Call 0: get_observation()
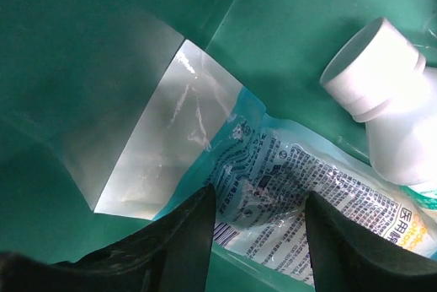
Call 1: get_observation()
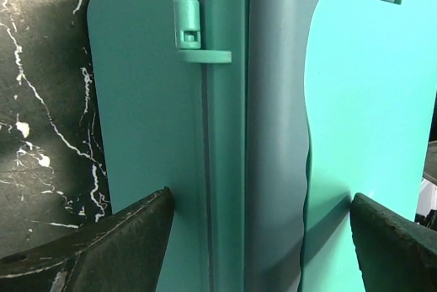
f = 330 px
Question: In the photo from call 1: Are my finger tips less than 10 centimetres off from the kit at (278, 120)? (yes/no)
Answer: Yes.

